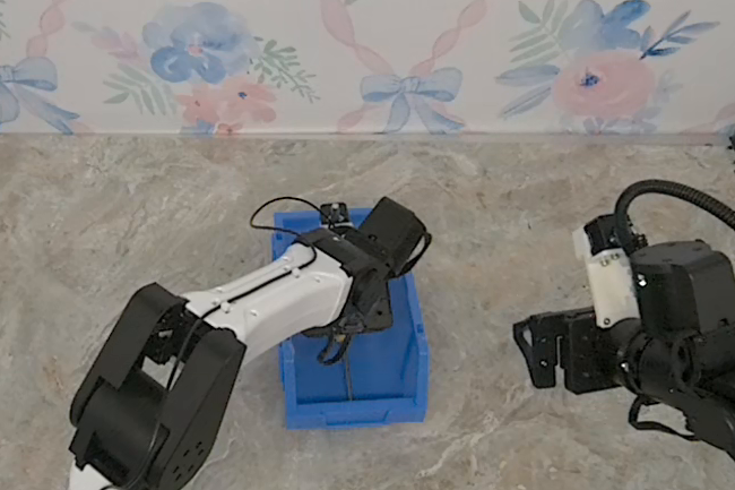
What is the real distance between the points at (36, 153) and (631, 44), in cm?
83.9
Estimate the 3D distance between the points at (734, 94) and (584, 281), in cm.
38.8
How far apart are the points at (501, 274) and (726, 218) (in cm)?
53.2
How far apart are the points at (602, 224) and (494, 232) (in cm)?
41.7
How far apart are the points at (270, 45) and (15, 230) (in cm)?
42.1
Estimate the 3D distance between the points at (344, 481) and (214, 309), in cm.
37.6
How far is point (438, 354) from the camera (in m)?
1.004
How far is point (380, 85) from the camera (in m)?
1.190
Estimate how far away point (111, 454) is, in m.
0.598
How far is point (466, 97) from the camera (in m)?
1.209
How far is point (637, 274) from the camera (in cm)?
61.9
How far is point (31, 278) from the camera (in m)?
1.076
